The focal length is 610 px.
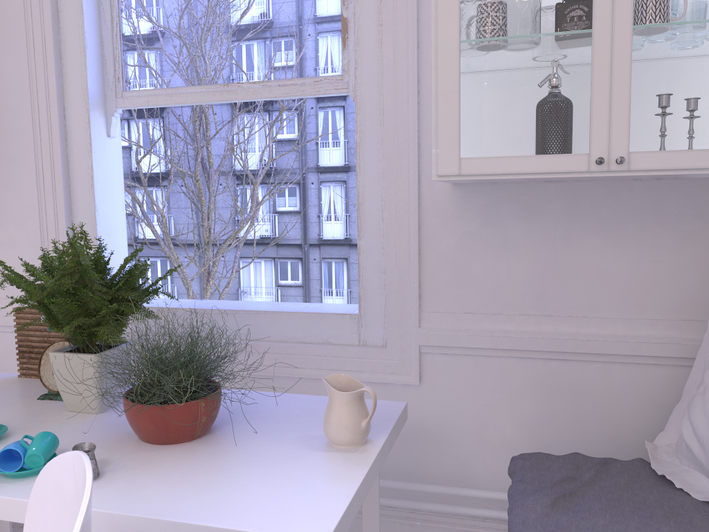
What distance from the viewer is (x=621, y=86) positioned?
55.0 inches

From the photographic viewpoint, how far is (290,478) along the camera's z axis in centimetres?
127

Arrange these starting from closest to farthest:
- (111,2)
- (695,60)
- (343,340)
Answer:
1. (695,60)
2. (343,340)
3. (111,2)

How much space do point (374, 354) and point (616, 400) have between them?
76 centimetres

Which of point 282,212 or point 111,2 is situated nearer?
point 111,2

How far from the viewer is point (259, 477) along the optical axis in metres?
1.28

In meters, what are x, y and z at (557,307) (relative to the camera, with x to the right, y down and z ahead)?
(0.62, 0.13, 1.87)

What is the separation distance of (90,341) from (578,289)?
4.66 ft

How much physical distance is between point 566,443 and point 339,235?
12.5 ft

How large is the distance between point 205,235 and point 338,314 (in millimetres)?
2209

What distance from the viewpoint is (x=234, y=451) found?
4.64 feet

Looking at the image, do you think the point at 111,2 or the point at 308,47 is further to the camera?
the point at 111,2

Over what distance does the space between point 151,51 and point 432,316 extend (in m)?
1.44

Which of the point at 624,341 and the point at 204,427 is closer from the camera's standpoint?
the point at 204,427

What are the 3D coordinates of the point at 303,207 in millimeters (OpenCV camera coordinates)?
(-463, -533, 5589)

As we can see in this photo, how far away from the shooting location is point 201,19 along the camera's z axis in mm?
2236

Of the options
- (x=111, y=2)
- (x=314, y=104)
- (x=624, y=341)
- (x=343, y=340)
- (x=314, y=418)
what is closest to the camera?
(x=314, y=418)

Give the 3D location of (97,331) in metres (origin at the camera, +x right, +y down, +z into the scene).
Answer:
(-0.71, 0.18, 1.69)

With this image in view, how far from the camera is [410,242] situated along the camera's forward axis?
77.2 inches

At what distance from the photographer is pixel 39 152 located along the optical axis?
7.54ft

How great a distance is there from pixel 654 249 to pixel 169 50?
180 cm

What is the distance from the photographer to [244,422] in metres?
1.60

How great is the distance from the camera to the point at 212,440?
148cm
